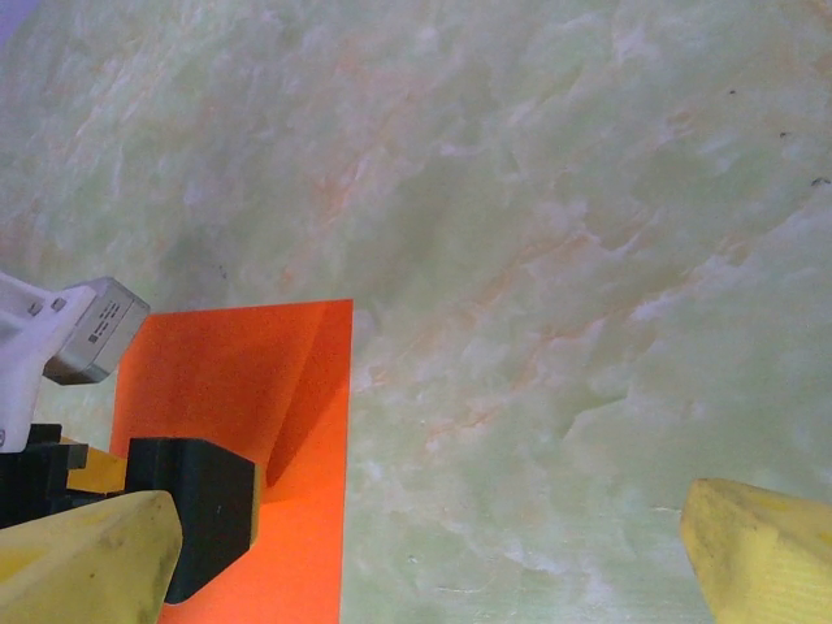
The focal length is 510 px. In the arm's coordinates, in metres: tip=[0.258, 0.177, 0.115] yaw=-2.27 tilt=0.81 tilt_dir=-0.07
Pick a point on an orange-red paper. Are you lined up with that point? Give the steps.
Orange-red paper: pixel (252, 380)
Spot straight below the gripper: (582, 459)
Error right in the image ≈ -0.169 m
Error up in the image ≈ 0.037 m
Image right, in the arm's axes = (cos(yaw), sin(yaw)) = (cos(-2.27), sin(-2.27)) = (-0.644, -0.765)
Image up, in the arm's axes = (-sin(yaw), cos(yaw)) = (0.765, -0.644)
Move = error right × image right + error up × image up = -0.169 × (-0.644, -0.765) + 0.037 × (0.765, -0.644) = (0.137, 0.105) m
Target = tip + move = (0.258, 0.177) + (0.137, 0.105) = (0.395, 0.282) m
Length of the move = √(0.137² + 0.105²) = 0.173 m
Lined up (within 0.02 m)? 0.173 ≥ 0.02, so no
